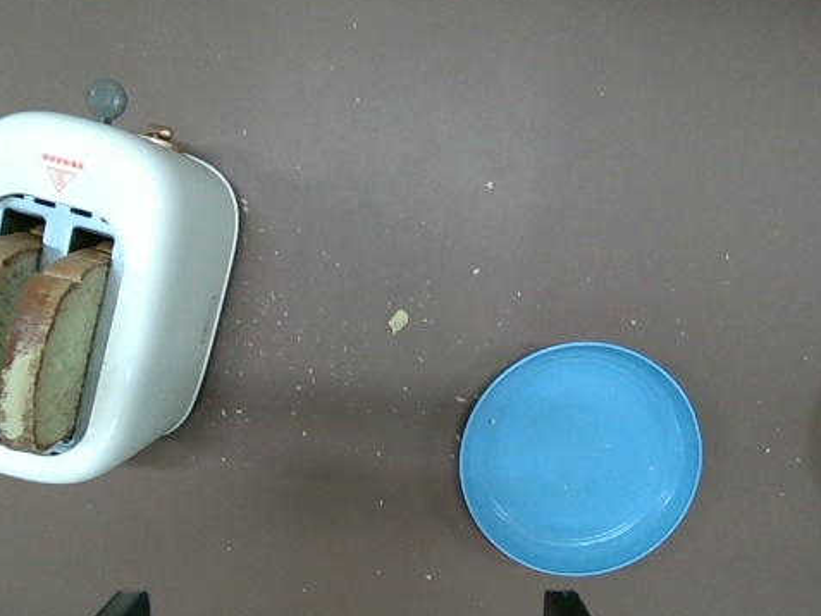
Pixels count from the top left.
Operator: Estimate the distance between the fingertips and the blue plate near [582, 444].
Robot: 42.9 cm
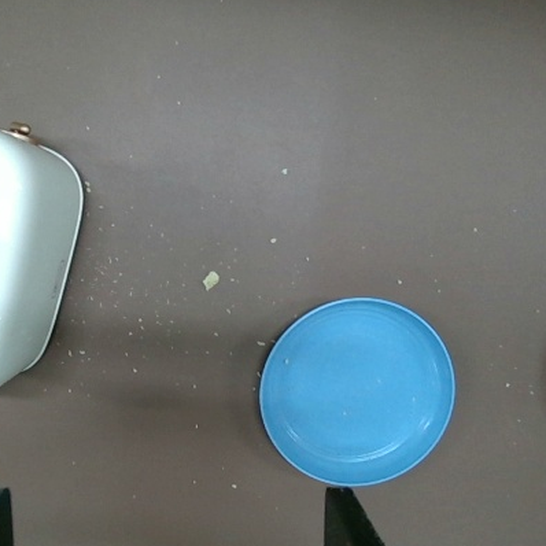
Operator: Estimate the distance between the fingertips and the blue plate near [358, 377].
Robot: 42.4 cm
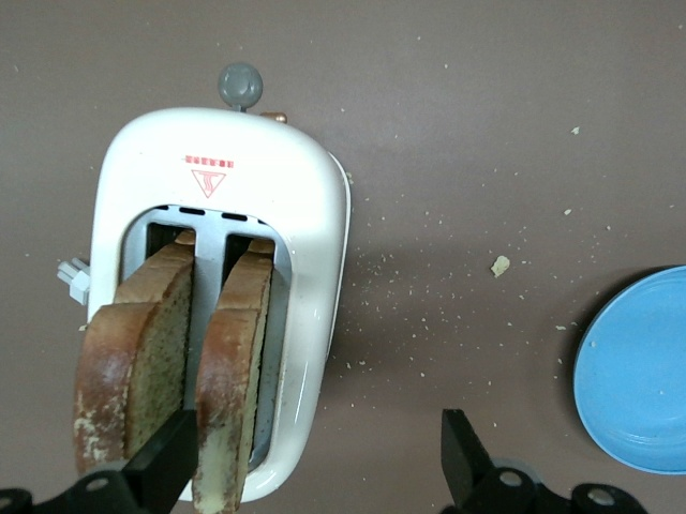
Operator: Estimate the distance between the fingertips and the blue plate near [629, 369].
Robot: 35.2 cm
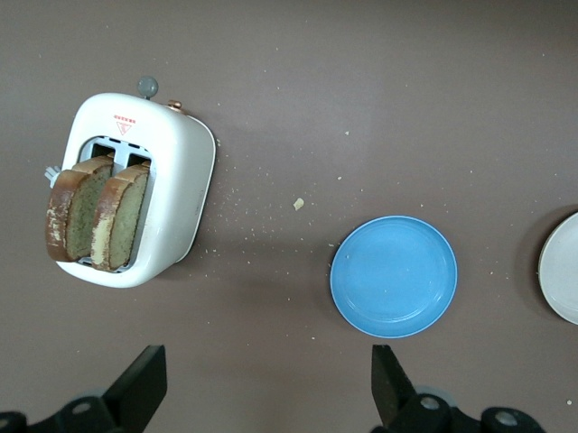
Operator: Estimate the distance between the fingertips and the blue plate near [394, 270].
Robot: 43.1 cm
